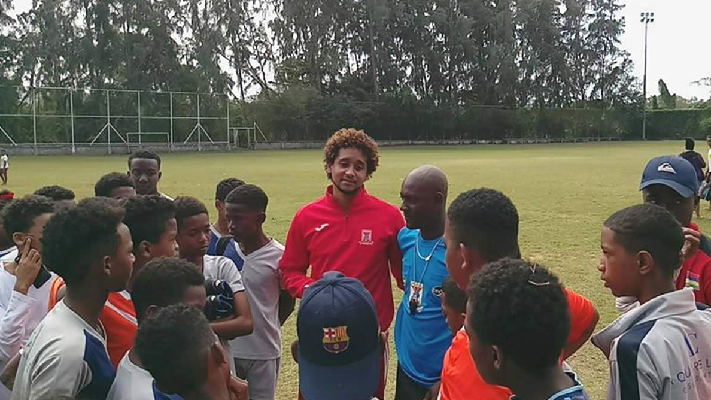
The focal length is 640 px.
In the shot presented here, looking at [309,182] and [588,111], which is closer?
[309,182]

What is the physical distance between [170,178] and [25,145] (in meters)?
24.7

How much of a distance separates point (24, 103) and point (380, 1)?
3316 centimetres

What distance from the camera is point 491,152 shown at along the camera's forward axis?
151ft

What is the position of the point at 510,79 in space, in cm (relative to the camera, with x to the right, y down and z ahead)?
(1601, -1237, 6597)

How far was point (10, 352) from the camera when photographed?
3071mm

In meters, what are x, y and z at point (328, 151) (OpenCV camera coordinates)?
(-0.19, -0.33, 4.39)

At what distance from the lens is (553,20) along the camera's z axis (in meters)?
72.5

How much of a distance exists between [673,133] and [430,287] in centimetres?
7600

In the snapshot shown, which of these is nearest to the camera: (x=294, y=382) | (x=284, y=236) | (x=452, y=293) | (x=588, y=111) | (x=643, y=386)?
(x=643, y=386)

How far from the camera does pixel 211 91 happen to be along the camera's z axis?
53.6m

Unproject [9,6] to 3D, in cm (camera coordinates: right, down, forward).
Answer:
(-2880, -1606, 5279)

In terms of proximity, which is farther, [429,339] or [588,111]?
[588,111]

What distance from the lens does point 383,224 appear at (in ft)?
13.1

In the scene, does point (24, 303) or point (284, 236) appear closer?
point (24, 303)

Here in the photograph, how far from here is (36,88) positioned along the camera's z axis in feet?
148

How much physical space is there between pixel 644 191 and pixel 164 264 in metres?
2.48

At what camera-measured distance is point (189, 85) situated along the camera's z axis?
174 ft

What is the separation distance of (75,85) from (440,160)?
32.6m

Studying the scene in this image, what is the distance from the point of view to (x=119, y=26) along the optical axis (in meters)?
53.6

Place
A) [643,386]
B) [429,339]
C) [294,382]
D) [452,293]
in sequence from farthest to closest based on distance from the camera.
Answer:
[294,382], [429,339], [452,293], [643,386]

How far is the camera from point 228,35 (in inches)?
2354

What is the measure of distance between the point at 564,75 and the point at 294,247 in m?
74.0
